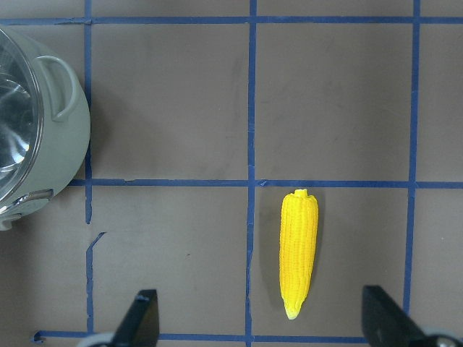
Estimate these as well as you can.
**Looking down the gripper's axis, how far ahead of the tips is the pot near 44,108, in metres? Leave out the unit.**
0.216

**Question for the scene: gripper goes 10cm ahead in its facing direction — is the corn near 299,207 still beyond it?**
Yes

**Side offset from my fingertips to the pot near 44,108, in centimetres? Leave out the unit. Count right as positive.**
-22.0

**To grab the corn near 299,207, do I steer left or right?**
right

